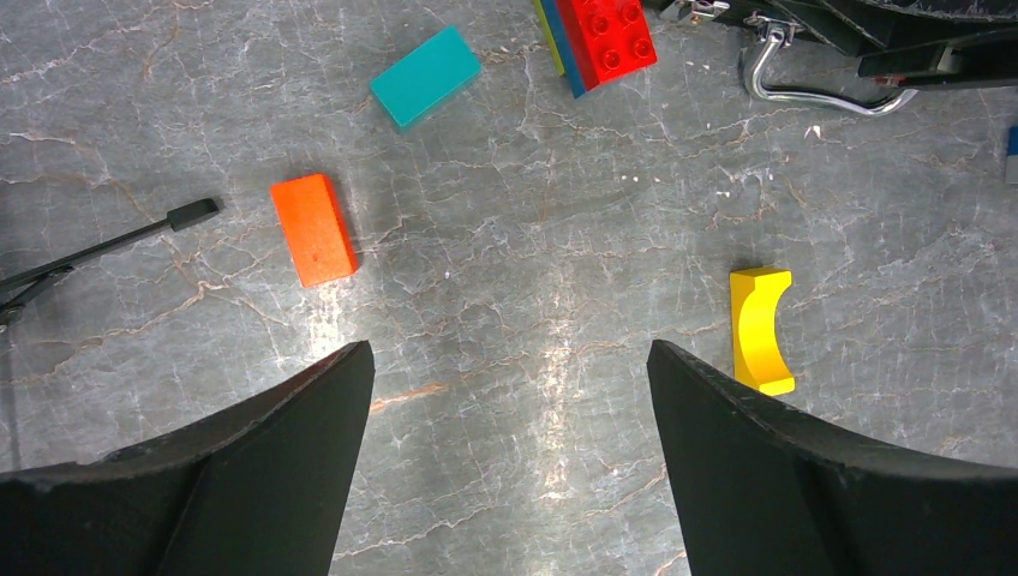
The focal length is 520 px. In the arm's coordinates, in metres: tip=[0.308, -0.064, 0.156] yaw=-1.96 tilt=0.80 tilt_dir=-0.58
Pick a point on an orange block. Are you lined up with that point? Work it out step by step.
Orange block: pixel (305, 201)
Going straight down, the gripper lands at: (463, 298)
Error right in the picture ≈ -0.077 m
Error up in the picture ≈ 0.052 m
Picture right, in the arm's axes = (cos(yaw), sin(yaw)) = (cos(-1.96), sin(-1.96)) = (-0.379, -0.925)
Picture up, in the arm's axes = (-sin(yaw), cos(yaw)) = (0.925, -0.379)
Move = error right * picture right + error up * picture up = -0.077 * (-0.379, -0.925) + 0.052 * (0.925, -0.379) = (0.077, 0.052) m
Target = tip + move = (0.308, -0.064) + (0.077, 0.052) = (0.385, -0.012) m
Length of the move = sqrt(0.077^2 + 0.052^2) = 0.093 m
Lined up (within 0.02 m)? 0.093 >= 0.02, so no
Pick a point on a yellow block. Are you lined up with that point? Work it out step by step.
Yellow block: pixel (758, 282)
Going straight down, the gripper lands at: (463, 298)
Error right in the picture ≈ 0.169 m
Error up in the picture ≈ 0.008 m
Picture right, in the arm's axes = (cos(yaw), sin(yaw)) = (cos(-1.96), sin(-1.96)) = (-0.379, -0.925)
Picture up, in the arm's axes = (-sin(yaw), cos(yaw)) = (0.925, -0.379)
Move = error right * picture right + error up * picture up = 0.169 * (-0.379, -0.925) + 0.008 * (0.925, -0.379) = (-0.057, -0.159) m
Target = tip + move = (0.308, -0.064) + (-0.057, -0.159) = (0.251, -0.223) m
Length of the move = sqrt((-0.057)^2 + (-0.159)^2) = 0.169 m
Lined up (within 0.02 m)? 0.169 >= 0.02, so no
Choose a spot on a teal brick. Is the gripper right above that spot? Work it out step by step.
Teal brick: pixel (436, 71)
Going straight down, the gripper lands at: (463, 298)
Error right in the picture ≈ -0.015 m
Error up in the picture ≈ 0.114 m
Picture right, in the arm's axes = (cos(yaw), sin(yaw)) = (cos(-1.96), sin(-1.96)) = (-0.379, -0.925)
Picture up, in the arm's axes = (-sin(yaw), cos(yaw)) = (0.925, -0.379)
Move = error right * picture right + error up * picture up = -0.015 * (-0.379, -0.925) + 0.114 * (0.925, -0.379) = (0.111, -0.029) m
Target = tip + move = (0.308, -0.064) + (0.111, -0.029) = (0.419, -0.093) m
Length of the move = sqrt(0.111^2 + (-0.029)^2) = 0.115 m
Lined up (within 0.02 m)? 0.115 >= 0.02, so no
